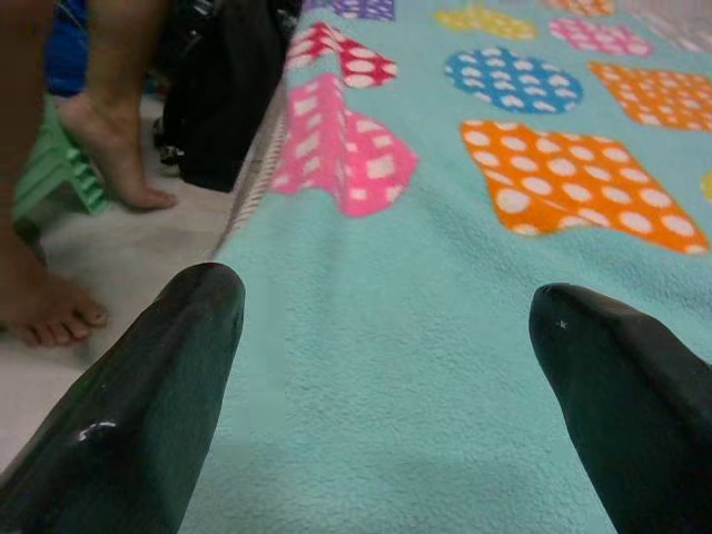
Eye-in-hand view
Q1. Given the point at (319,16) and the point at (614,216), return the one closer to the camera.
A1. The point at (614,216) is nearer.

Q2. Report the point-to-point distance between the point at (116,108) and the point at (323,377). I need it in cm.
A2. approx 76.5 cm

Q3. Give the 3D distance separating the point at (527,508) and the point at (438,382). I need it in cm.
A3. About 5.2 cm, straight-line.

